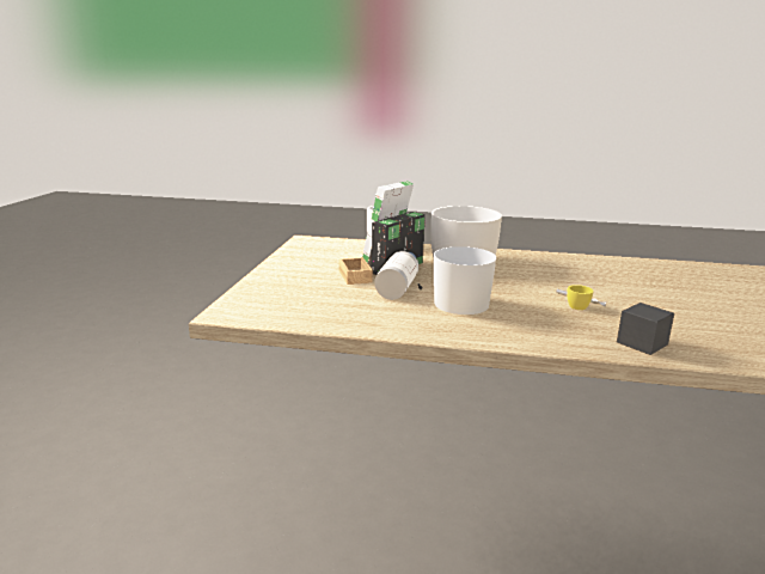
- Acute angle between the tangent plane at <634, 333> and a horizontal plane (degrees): 90°
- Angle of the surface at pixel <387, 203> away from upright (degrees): 14°
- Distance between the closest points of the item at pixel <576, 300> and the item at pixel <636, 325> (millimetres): 106 millimeters
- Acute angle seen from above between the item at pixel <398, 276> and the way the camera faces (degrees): 15°
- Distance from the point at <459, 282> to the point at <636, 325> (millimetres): 295 millimeters
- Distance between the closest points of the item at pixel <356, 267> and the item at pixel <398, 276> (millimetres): 27 millimeters
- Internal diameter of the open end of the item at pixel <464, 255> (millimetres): 111 millimeters
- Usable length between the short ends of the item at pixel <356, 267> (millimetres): 76 millimeters
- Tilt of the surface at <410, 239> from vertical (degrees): 0°
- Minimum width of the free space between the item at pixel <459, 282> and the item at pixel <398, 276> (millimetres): 50 millimeters
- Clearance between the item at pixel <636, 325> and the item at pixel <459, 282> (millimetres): 227 millimeters
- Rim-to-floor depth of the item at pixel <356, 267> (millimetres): 23 millimeters
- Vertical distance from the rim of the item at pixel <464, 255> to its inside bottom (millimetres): 94 millimeters
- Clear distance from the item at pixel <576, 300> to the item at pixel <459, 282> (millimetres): 141 millimeters
